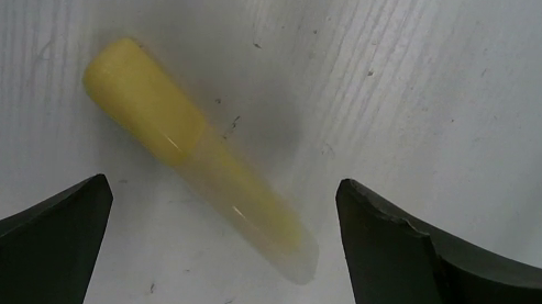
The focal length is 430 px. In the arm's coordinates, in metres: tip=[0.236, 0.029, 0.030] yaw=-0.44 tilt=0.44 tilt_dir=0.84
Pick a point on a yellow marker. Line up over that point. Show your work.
Yellow marker: at (125, 81)
Going straight down, the gripper lands at: (221, 182)
Error right in the picture: about -0.028 m
Error up in the picture: about 0.039 m
Picture right, in the arm's axes = (cos(yaw), sin(yaw)) = (cos(-0.44), sin(-0.44)) = (0.905, -0.426)
Picture up, in the arm's axes = (-sin(yaw), cos(yaw)) = (0.426, 0.905)
Move = error right * picture right + error up * picture up = -0.028 * (0.905, -0.426) + 0.039 * (0.426, 0.905) = (-0.009, 0.047) m
New position = tip + move = (0.236, 0.029) + (-0.009, 0.047) = (0.227, 0.076) m
Distance to move = sqrt((-0.009)^2 + 0.047^2) = 0.048 m
Lined up already (within 0.02 m)? 0.048 >= 0.02, so no
